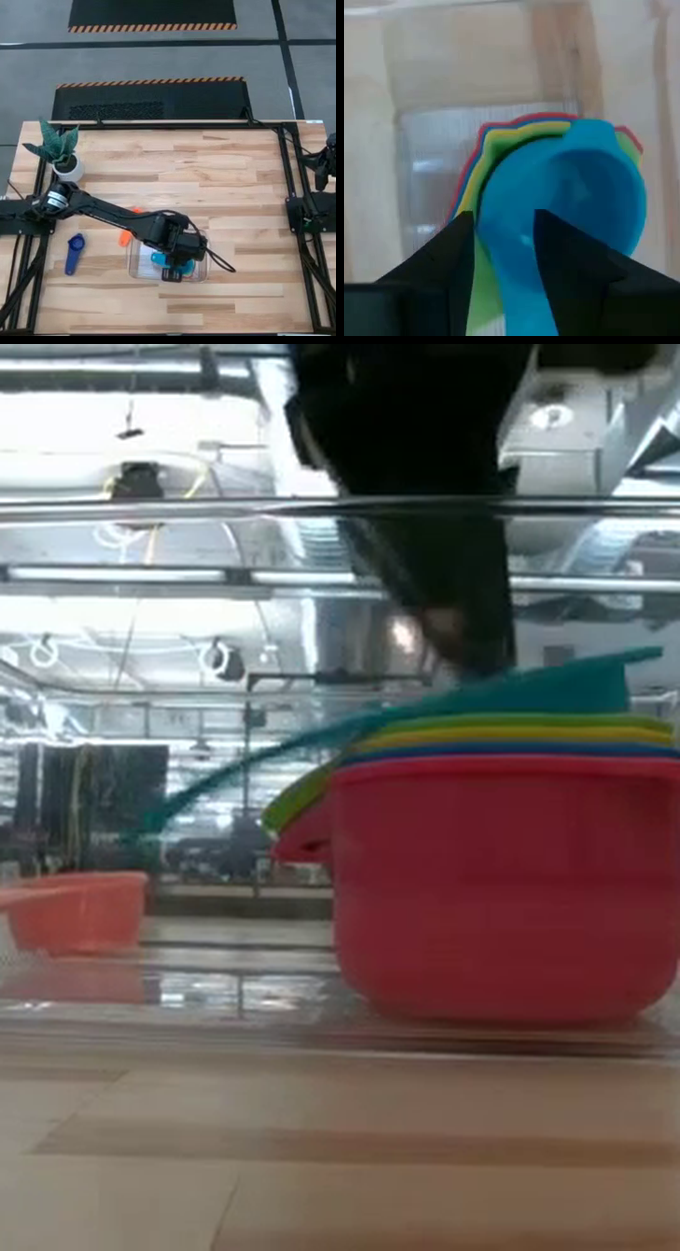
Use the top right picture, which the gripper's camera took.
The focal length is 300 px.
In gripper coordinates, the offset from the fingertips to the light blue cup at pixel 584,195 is three centimetres to the right, one centimetre up and one centimetre forward.
